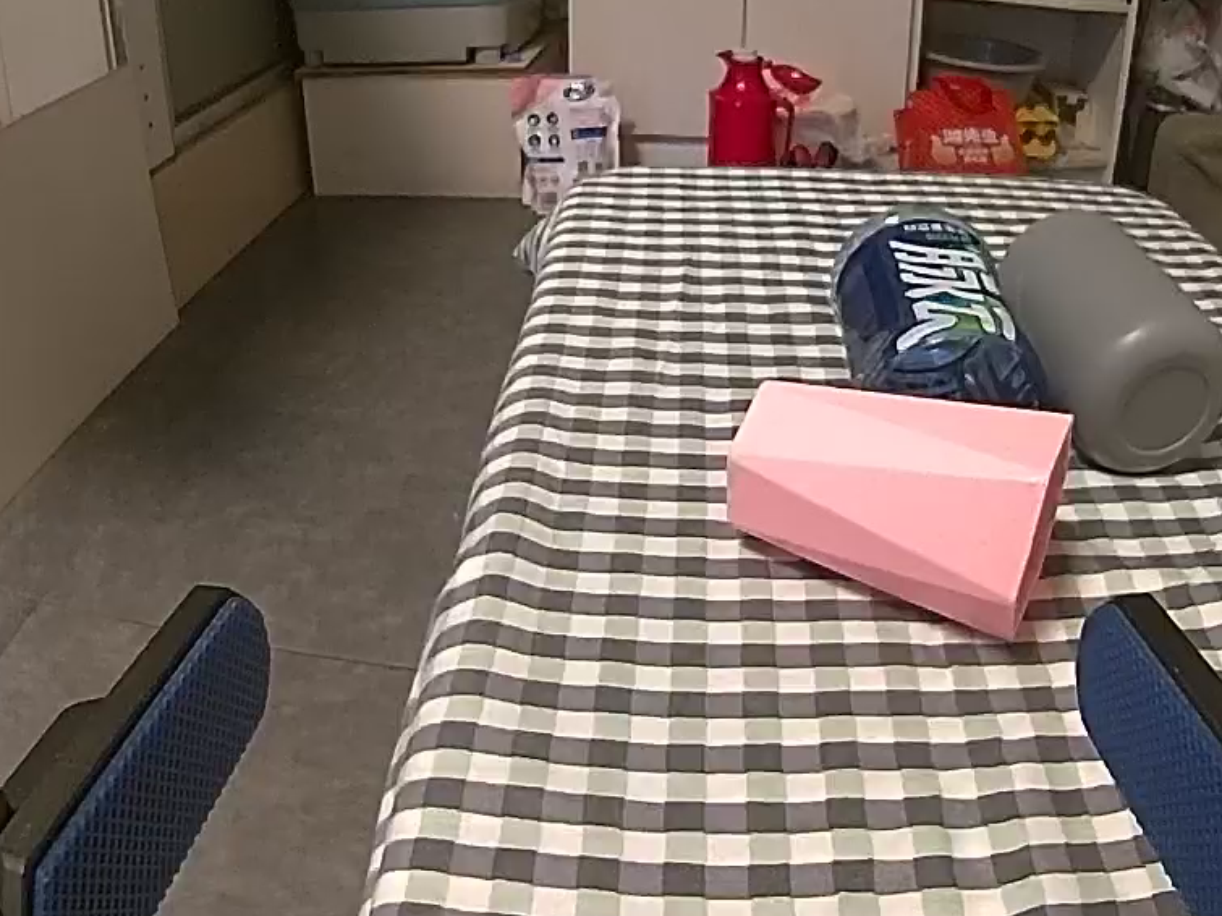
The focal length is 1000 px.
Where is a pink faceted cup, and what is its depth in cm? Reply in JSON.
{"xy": [902, 505], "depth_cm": 27.1}
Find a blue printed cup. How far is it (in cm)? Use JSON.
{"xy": [926, 311], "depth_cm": 32.6}
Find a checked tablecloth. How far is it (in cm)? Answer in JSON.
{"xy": [789, 829], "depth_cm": 22.1}
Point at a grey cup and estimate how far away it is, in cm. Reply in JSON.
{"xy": [1128, 343], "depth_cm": 32.5}
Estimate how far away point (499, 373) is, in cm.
140.9
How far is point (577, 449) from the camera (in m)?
0.36
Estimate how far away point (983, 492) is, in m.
0.26
